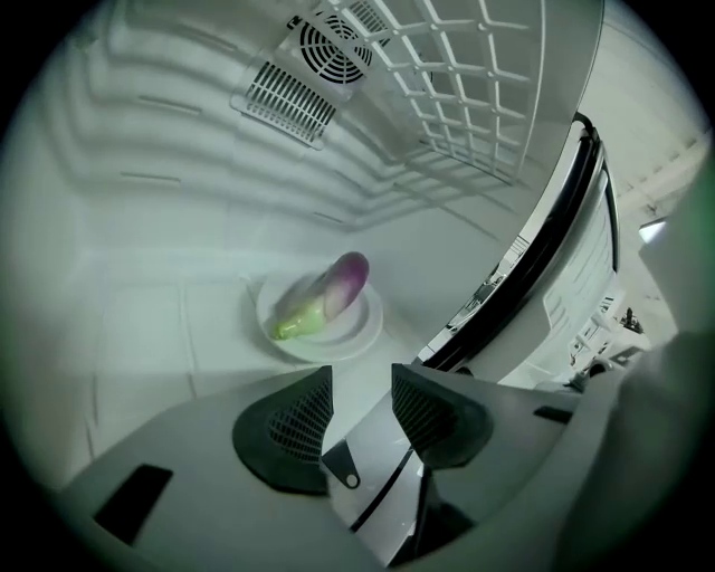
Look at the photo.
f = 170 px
The spot at (226, 378) lies at roughly 8.8cm from the camera.
In camera coordinates, the spot at (331, 167) has a depth of 18.3cm.
The spot at (296, 322) lies at roughly 12.8cm from the camera.
